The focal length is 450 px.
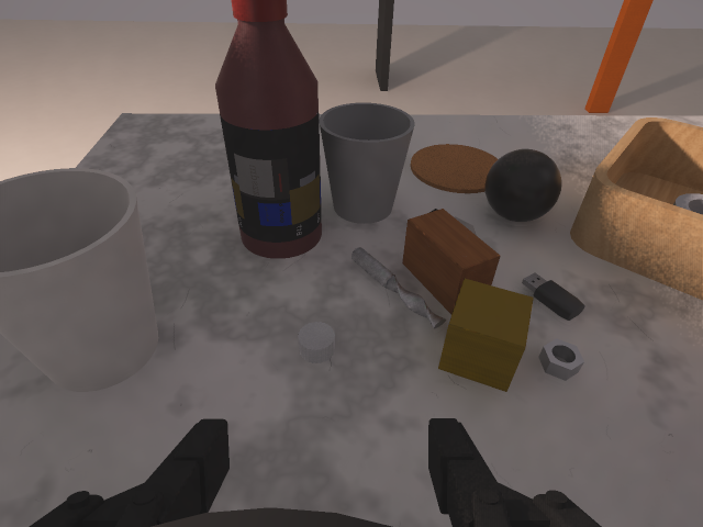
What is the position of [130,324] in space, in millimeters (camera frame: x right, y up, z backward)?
(-112, -31, -229)

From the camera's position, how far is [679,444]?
8.94 inches

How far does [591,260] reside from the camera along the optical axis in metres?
0.335

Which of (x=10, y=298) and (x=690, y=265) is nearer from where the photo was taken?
(x=10, y=298)

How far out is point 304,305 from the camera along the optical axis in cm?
29.4

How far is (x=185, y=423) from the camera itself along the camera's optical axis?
0.230 m

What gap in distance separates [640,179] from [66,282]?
460 millimetres

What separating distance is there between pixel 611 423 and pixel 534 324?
0.070 metres

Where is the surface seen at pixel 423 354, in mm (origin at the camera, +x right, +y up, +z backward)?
(42, -53, -266)

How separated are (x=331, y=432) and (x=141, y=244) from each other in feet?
0.435

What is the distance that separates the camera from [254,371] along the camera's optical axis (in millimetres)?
255

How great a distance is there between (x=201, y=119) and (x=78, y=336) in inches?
14.26

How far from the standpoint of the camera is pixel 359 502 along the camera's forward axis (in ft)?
0.665

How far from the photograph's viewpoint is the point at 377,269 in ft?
1.007

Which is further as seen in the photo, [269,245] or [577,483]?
[269,245]

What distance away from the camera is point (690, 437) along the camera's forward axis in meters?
0.230
